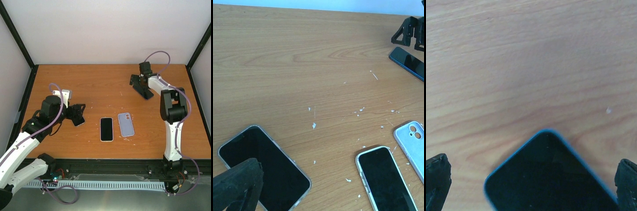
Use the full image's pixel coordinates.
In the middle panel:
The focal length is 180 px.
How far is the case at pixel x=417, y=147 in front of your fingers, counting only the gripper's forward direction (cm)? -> 24.5 centimeters
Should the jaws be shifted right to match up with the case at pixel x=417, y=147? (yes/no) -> Yes
